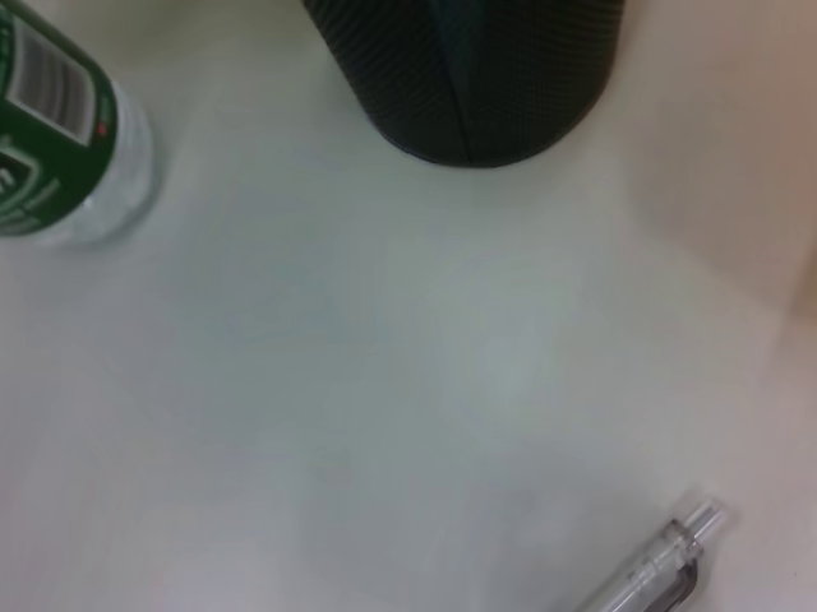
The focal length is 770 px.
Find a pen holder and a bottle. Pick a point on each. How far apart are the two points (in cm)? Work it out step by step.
Pen holder: at (474, 75), depth ≈ 17.1 cm
Bottle: at (50, 139), depth ≈ 18.7 cm
Gap across the image ≈ 10.1 cm
Depth gap = 18.7 - 17.1 = 1.6 cm
Straight-line distance = sqrt(gap across the image^2 + depth gap^2) = sqrt(10.1^2 + 1.6^2) = 10.2 cm
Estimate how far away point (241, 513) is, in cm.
22.0
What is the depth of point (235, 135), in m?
0.24
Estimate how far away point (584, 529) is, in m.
0.20
